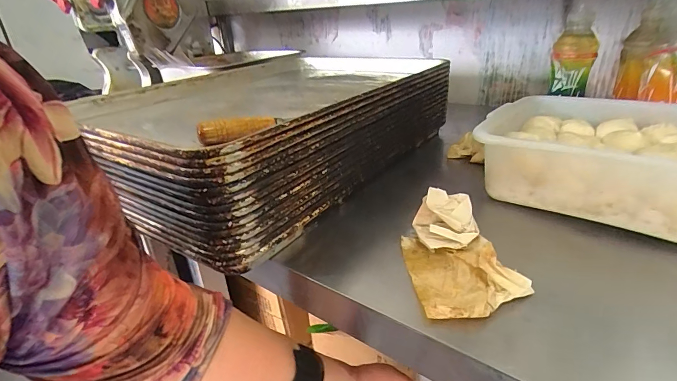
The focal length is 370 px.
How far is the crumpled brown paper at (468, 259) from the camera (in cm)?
37.5
